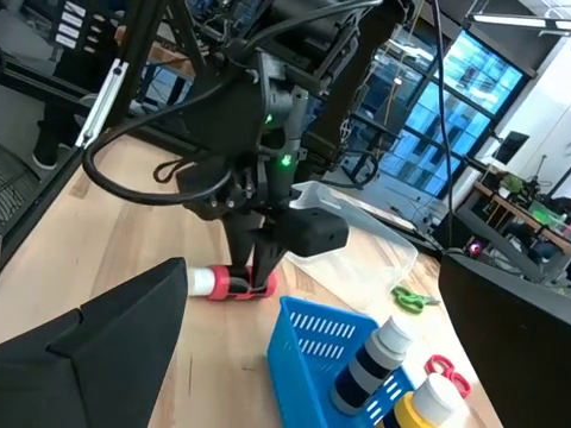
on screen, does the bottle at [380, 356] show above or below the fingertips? below
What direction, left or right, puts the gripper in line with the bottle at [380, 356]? right
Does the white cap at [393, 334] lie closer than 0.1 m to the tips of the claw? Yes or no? no
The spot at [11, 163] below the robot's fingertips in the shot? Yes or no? no
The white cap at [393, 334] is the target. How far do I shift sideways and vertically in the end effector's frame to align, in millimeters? right by 73 mm, then down by 144 mm
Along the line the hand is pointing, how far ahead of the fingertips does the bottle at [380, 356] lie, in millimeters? 155 mm
